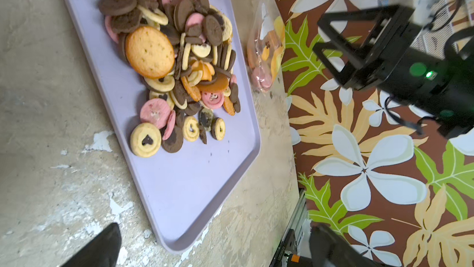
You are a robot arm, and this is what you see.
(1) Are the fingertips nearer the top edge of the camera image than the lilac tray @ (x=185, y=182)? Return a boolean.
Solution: false
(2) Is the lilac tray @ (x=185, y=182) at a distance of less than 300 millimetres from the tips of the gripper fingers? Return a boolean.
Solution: true
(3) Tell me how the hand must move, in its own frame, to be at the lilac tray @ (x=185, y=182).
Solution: 38 millimetres left, 69 millimetres down, 112 millimetres forward
